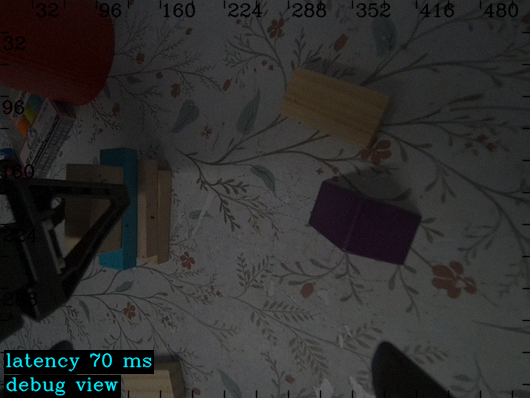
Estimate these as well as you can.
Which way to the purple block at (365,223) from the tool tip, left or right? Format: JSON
{"answer": "right"}
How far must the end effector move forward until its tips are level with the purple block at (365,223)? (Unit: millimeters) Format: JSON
{"answer_mm": 72}
